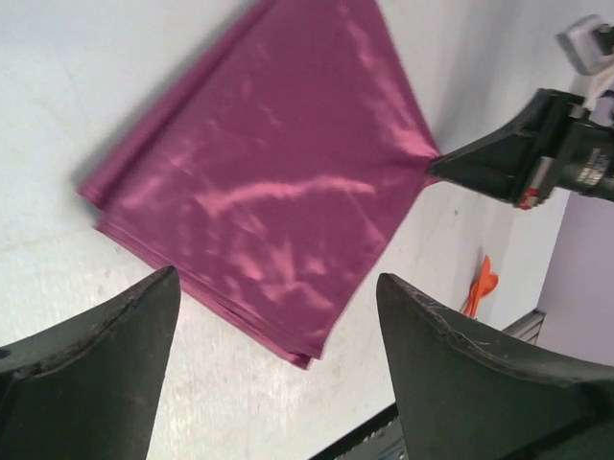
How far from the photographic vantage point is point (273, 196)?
0.30 metres

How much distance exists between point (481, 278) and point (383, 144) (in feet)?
0.99

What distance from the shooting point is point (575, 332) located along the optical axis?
813mm

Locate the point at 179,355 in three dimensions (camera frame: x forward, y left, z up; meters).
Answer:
(0.293, 0.093, -0.091)

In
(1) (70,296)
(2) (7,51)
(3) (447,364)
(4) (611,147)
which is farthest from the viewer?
(4) (611,147)

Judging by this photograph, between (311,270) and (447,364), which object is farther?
(311,270)

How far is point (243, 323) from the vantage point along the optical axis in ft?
1.05

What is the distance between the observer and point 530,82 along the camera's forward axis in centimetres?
51.3

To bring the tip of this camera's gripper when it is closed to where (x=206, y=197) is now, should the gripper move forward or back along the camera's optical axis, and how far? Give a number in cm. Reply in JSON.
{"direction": "forward", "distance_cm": 11.8}

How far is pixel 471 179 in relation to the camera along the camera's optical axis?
39.8 centimetres

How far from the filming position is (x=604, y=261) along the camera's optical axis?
0.75 meters

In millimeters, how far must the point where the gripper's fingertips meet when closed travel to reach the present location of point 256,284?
173

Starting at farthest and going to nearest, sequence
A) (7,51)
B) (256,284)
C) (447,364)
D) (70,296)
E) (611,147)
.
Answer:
(611,147), (256,284), (70,296), (7,51), (447,364)

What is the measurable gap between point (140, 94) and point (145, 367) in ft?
0.54

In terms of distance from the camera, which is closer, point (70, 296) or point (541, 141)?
point (70, 296)

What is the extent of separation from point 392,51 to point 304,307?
22.3 cm

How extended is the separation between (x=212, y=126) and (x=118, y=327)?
0.18m

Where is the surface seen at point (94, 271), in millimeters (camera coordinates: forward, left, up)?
(234, 126, -25)

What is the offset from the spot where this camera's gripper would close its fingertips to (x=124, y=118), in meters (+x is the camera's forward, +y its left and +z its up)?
(0.071, 0.089, 0.080)

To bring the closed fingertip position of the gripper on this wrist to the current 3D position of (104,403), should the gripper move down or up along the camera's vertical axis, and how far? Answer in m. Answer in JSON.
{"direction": "down", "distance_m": 0.019}

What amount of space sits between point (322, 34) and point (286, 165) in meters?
0.09

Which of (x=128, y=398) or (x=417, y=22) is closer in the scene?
(x=128, y=398)

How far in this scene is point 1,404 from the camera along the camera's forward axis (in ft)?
0.17

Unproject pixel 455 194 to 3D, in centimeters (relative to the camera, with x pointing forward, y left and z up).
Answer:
(48.0, -16.7, 4.1)

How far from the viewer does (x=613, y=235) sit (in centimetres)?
73.3

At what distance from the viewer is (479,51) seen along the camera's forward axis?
42.4 cm

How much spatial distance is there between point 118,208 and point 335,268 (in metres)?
0.20
